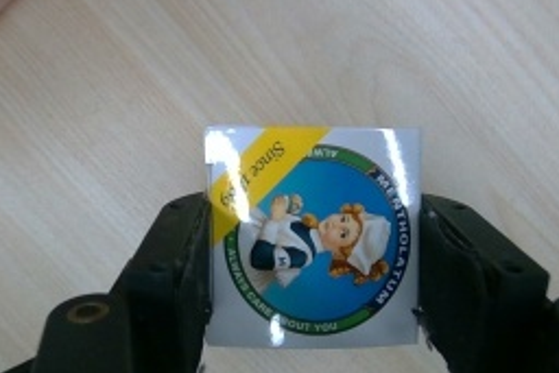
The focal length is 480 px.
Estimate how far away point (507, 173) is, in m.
0.189
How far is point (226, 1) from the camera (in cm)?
18.3
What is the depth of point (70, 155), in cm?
18.7
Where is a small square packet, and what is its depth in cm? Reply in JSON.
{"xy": [313, 193], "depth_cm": 9.7}
